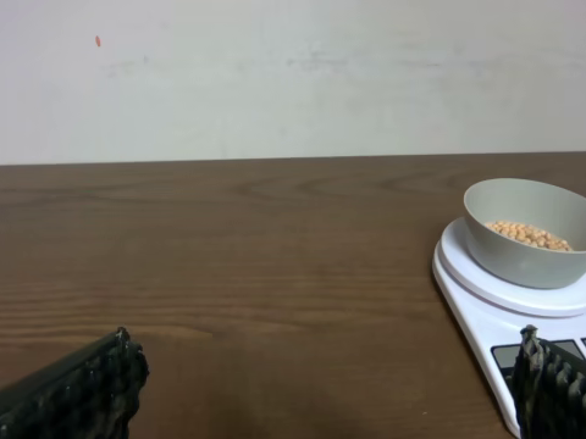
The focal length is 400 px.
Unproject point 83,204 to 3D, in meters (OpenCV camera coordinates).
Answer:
(-0.247, -0.018, 0.496)

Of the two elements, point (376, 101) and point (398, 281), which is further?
point (376, 101)

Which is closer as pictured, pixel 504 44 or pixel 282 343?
pixel 282 343

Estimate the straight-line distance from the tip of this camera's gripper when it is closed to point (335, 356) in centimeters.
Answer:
21.3

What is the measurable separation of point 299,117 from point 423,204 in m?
0.226

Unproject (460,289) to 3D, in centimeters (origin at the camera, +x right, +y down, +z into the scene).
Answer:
(14.0, 5.9, 31.9)

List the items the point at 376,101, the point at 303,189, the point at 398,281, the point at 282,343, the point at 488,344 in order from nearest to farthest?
the point at 488,344
the point at 282,343
the point at 398,281
the point at 303,189
the point at 376,101

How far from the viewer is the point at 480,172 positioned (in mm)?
571

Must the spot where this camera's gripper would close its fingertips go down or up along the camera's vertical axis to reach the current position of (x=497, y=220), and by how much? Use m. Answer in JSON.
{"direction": "up", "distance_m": 0.033}

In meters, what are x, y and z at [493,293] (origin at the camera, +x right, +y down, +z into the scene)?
(0.158, 0.058, 0.296)

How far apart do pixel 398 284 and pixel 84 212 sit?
0.363 m

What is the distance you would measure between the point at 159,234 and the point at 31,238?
129 millimetres

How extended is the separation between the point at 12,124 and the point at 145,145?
0.173 meters

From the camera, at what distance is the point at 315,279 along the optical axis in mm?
371

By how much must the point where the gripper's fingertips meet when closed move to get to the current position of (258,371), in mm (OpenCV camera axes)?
(-33, 75, 193)

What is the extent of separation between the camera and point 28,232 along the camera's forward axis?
1.463ft

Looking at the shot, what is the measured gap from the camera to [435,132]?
2.006 feet

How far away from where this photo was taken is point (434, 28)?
53.4 cm

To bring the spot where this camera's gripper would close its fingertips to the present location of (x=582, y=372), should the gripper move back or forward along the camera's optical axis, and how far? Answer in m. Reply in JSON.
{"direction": "back", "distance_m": 0.025}

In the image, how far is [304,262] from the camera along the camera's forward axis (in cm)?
39.4

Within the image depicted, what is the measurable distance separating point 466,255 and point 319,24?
37.0 cm

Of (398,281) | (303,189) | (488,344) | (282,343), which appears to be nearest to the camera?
(488,344)

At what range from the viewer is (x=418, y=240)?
1.381 ft

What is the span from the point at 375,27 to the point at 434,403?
1.551ft

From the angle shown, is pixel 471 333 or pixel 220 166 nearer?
pixel 471 333

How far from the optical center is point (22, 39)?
52.7 cm

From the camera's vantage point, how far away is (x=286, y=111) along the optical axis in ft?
1.917
